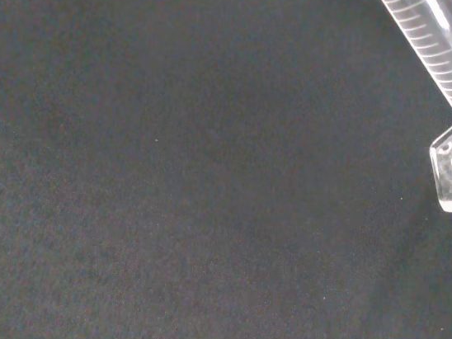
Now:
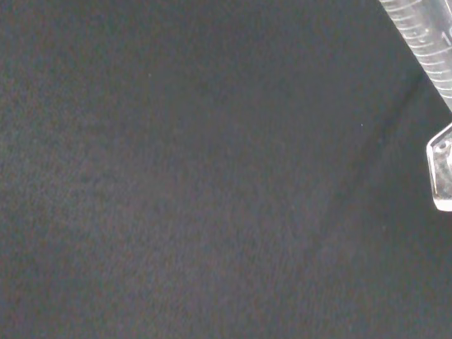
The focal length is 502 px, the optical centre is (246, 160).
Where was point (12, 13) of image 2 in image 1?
[18, 79]
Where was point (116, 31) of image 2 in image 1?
[123, 97]
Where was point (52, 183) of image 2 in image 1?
[45, 261]
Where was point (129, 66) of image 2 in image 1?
[136, 132]
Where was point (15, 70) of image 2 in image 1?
[16, 136]
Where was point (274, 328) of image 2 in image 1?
out of view
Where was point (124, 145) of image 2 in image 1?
[127, 218]
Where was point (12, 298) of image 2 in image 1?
out of view
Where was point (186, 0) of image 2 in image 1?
[197, 65]
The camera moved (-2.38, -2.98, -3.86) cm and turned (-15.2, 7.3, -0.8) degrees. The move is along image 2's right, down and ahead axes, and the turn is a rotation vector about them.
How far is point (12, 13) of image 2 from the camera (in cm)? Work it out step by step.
In image 1: (18, 79)
Lens distortion: small
Corrected for the turn = (18, 79) rotated by (15.2, -7.3, 0.8) degrees = (-87, -84)
Parallax in x = -87 - 12 = -99 px
Pixels from centre = -87 - 246 = -333 px
Depth = (focal length * move right - pixels from centre * move ahead) / parallax = (502 * (-2.38) - (-333) * (-3.86)) / (-99) = (-1194.76 - 1285.38) / (-99) = -2480.14 / (-99) = 25.1 cm
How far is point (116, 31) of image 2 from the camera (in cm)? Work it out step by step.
In image 1: (123, 97)
Lens distortion: small
Corrected for the turn = (123, 97) rotated by (15.2, -7.3, 0.8) degrees = (42, -55)
Parallax in y = -55 - 31 = -86 px
Pixels from centre = -55 - 160 = -215 px
Depth = (focal length * move down - pixels from centre * move ahead) / parallax = (502 * (-2.98) - (-215) * (-3.86)) / (-86) = (-1495.96 - 829.9) / (-86) = -2325.86 / (-86) = 27.0 cm
